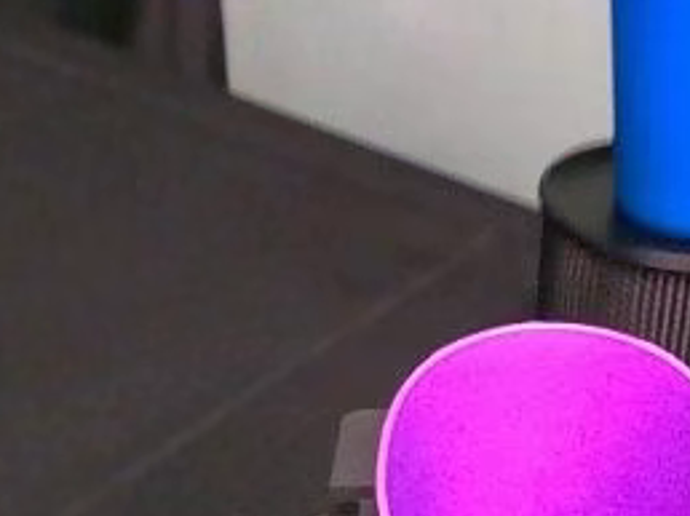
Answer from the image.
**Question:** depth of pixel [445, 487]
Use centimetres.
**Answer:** 17.2 cm.

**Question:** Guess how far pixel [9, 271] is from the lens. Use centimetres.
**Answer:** 47.5 cm.

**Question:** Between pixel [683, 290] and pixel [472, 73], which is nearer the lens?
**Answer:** Pixel [683, 290].

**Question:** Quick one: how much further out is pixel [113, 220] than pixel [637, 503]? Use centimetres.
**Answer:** 34.8 cm.

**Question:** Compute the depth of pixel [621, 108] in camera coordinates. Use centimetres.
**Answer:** 29.9 cm.

